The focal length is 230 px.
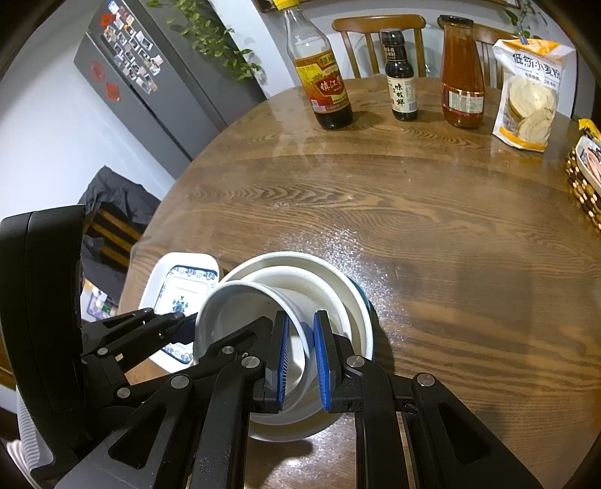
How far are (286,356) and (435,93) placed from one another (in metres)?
0.521

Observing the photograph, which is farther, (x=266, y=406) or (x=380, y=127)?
(x=380, y=127)

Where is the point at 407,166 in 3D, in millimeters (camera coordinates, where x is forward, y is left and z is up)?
(257, -140, 116)

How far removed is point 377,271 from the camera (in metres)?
0.211

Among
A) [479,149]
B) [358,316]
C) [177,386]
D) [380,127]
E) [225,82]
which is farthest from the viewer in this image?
[225,82]

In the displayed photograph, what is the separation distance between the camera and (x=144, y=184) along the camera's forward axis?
1469 mm

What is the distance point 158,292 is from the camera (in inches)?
11.66

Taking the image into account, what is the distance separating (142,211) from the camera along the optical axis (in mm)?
826

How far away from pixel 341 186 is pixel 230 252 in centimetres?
16.5

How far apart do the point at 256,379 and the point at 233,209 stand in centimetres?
29.4

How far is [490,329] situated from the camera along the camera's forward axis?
0.472ft

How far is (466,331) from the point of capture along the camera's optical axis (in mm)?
154

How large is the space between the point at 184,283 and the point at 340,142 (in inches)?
12.06

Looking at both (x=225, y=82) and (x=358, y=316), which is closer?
(x=358, y=316)

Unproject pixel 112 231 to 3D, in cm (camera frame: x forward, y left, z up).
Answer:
(74.0, 77.9, 10.9)

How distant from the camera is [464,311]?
16.2cm

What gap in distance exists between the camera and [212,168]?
0.431 meters
